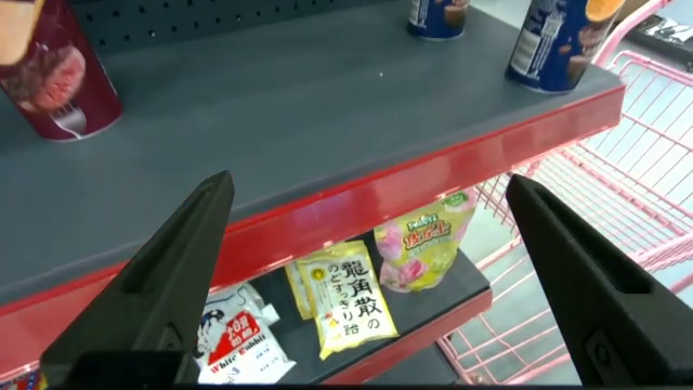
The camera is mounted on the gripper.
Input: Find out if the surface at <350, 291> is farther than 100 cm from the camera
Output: no
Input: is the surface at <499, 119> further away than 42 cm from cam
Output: no
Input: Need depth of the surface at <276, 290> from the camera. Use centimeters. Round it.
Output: 65 cm
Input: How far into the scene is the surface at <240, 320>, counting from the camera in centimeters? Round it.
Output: 57 cm
